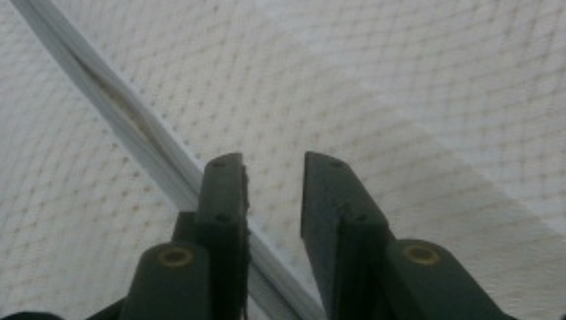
Question: Could you check which is nearer to the camera, the surface at (344,269) or the surface at (18,299)?
Answer: the surface at (344,269)

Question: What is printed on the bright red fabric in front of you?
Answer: The fabric is whitish, not red.

Question: Depth estimate for the point at (114,108), please. Round it.
Answer: 7 inches

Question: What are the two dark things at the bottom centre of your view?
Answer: Your gripper's fingers

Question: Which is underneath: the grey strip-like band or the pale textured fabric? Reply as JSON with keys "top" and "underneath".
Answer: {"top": "grey strip-like band", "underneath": "pale textured fabric"}

